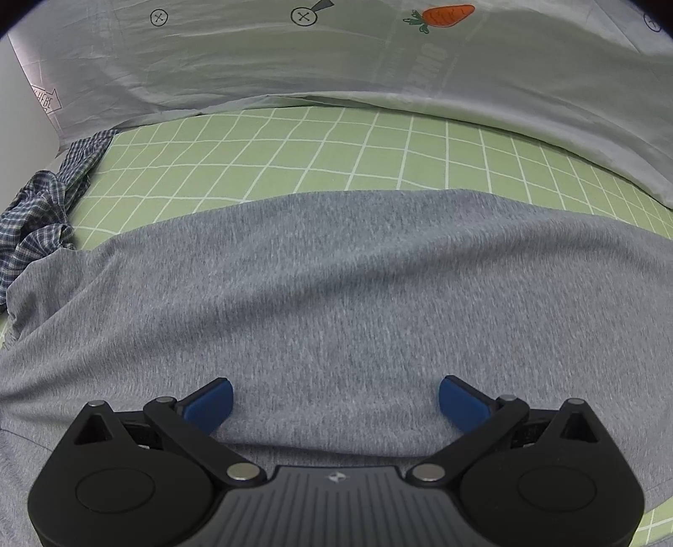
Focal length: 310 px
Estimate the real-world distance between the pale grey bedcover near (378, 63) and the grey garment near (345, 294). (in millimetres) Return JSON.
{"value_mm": 273}
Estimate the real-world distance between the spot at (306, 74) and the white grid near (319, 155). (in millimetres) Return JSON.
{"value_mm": 139}
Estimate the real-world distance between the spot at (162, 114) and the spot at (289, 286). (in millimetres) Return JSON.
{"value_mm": 382}
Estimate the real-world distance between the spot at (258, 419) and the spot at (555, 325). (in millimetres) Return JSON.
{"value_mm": 183}
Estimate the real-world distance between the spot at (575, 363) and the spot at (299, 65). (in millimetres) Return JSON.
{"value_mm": 382}
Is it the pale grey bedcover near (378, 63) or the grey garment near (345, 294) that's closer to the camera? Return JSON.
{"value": "grey garment"}
